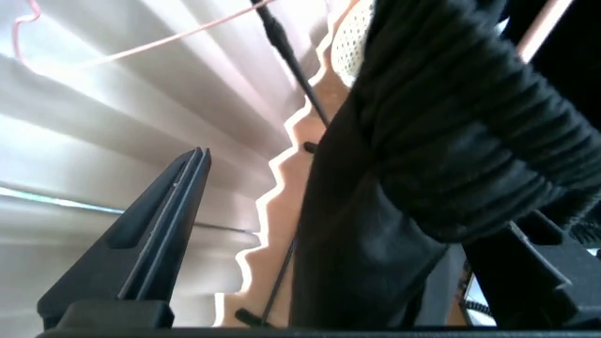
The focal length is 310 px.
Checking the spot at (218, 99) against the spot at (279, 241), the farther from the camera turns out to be the spot at (279, 241).
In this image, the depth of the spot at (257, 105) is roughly 1170 mm.
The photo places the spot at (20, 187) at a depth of 541 mm.
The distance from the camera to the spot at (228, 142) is 1114 mm.
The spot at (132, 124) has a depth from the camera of 721 mm.
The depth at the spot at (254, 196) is 1363 mm.
